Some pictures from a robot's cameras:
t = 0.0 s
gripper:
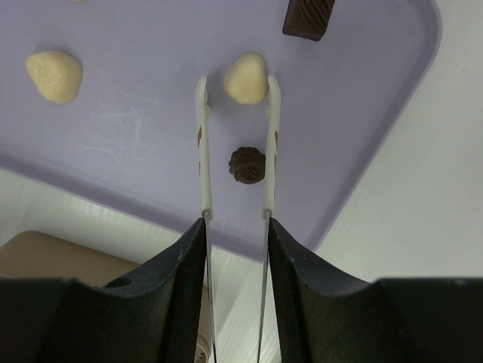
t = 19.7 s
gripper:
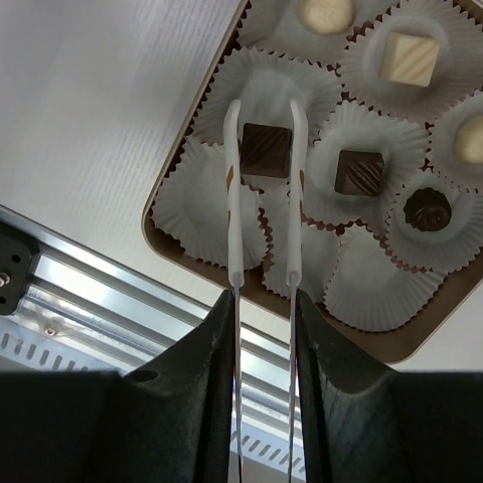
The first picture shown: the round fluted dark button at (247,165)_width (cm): 2.7
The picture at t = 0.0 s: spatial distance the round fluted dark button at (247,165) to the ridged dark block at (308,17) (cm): 10.1
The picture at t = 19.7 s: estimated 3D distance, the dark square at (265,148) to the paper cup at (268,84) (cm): 6.5
